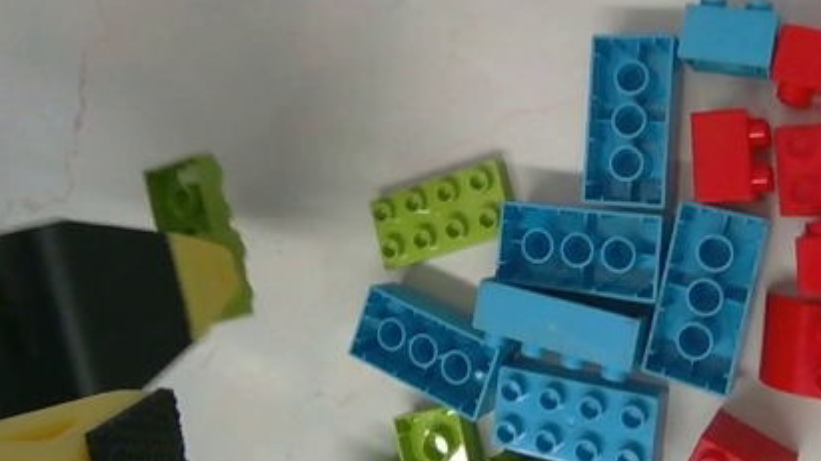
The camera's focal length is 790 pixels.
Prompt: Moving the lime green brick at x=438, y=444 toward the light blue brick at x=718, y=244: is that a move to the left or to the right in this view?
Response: right

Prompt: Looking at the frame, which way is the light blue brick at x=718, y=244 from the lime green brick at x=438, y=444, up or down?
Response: up

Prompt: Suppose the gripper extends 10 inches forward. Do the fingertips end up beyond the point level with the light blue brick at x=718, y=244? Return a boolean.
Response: true

